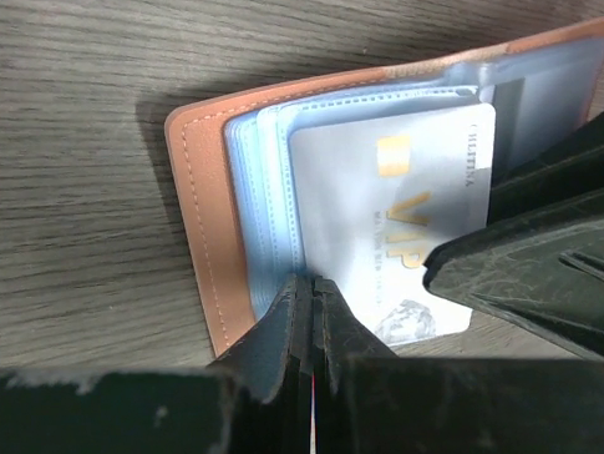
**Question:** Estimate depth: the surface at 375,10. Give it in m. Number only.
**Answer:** 0.14

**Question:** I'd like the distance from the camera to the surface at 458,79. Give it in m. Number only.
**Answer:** 0.14

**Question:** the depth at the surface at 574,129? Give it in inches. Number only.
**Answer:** 6

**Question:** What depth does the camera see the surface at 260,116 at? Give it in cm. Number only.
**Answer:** 12

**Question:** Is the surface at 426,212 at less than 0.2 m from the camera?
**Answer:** yes

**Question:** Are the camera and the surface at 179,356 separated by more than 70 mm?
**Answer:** yes

